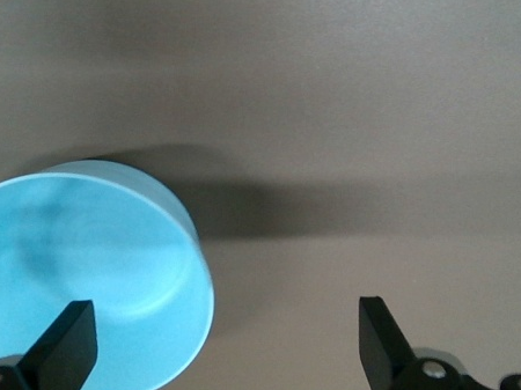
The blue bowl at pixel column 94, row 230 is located ten centimetres from the end effector's fingertips.
